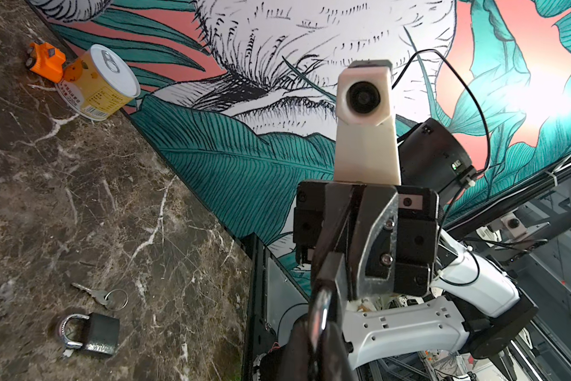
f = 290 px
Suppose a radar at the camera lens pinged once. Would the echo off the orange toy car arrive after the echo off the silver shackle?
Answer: Yes
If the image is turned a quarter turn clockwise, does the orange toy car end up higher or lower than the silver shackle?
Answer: Higher
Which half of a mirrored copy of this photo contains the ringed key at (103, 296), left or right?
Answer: Right
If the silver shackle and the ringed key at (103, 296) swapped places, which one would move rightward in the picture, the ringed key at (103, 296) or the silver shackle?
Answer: The ringed key
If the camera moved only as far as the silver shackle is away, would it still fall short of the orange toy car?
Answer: Yes
